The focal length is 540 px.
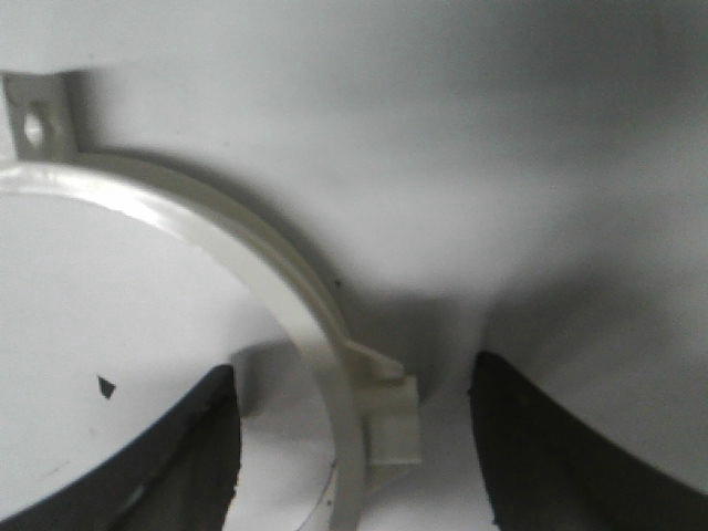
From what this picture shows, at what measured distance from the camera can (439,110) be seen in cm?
11.2

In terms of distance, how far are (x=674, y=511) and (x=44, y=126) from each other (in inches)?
4.57

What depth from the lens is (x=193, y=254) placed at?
120mm

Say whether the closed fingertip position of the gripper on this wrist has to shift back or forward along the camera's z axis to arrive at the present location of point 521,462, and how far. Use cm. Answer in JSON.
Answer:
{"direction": "back", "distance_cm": 2.8}

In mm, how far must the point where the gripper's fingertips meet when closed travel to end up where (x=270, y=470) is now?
35

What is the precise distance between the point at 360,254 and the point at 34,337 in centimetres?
7.8

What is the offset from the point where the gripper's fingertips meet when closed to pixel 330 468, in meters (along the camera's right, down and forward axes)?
(-0.008, 0.021, 0.017)

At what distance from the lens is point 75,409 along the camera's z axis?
0.131 metres

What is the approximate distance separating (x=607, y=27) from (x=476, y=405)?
0.079 metres

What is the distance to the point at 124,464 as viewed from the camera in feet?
0.254

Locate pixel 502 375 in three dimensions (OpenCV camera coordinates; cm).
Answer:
(2.8, 2.3, 10.2)

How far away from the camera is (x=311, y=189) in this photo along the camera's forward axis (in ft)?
0.380

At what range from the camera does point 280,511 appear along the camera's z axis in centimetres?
13.6

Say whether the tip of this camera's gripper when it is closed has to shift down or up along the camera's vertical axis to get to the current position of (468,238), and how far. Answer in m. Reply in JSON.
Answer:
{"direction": "up", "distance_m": 0.035}

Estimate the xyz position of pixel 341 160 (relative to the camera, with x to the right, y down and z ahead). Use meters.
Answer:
(-0.002, -0.019, 0.114)

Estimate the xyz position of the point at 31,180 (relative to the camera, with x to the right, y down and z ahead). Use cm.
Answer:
(-5.6, -1.3, 9.7)

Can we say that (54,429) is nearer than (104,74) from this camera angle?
No

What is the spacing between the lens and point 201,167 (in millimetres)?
115

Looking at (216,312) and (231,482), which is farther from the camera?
(216,312)

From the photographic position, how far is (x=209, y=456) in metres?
0.092

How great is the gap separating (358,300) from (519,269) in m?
0.036

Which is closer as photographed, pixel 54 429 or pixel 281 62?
pixel 281 62

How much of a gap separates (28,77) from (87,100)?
0.043 ft

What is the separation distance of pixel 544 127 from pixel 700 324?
57mm

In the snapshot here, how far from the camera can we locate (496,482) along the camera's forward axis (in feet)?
0.335
